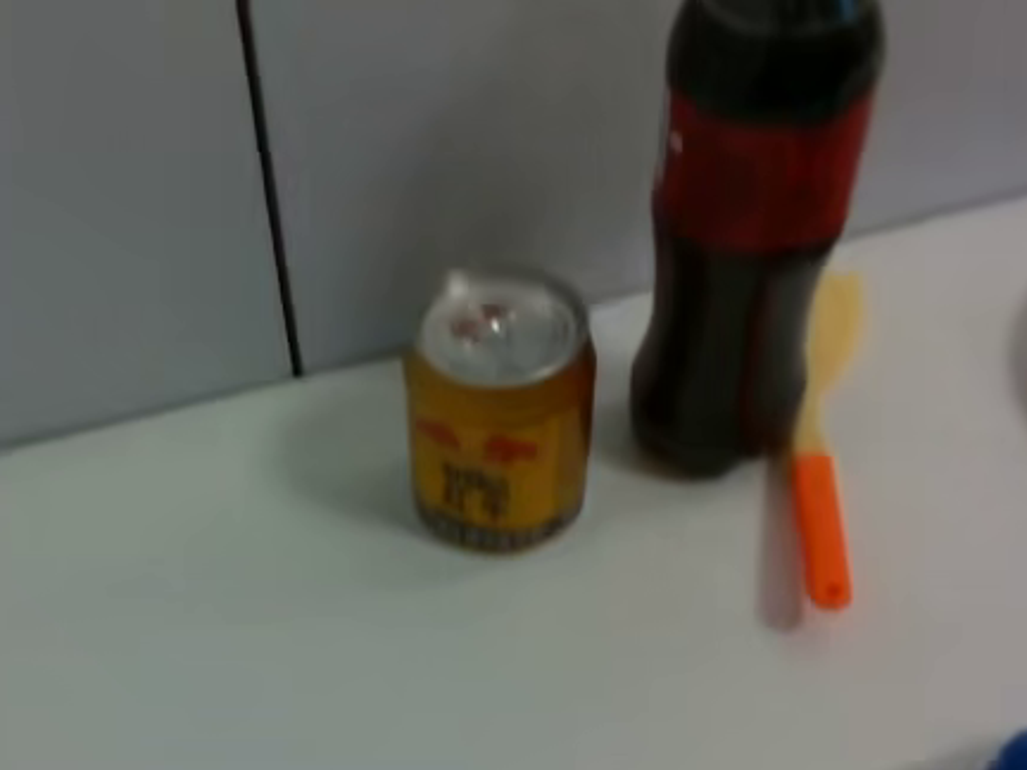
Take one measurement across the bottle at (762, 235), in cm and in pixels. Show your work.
Real span ≈ 5.1 cm
Endpoints: (655, 223), (834, 243)
Apparent span = √((834 − 655)² + (243 − 223)²) = 180 px
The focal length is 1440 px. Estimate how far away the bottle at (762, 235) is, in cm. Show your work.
Distance = focal length × real span / apparent span = 1440 × 5.1 / 180 = 40.8 cm
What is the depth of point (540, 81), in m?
0.48
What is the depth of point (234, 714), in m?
0.44
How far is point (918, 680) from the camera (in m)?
0.43
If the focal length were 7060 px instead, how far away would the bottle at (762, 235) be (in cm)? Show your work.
Distance = focal length × real span / apparent span = 7060 × 5.1 / 180 = 200.0 cm
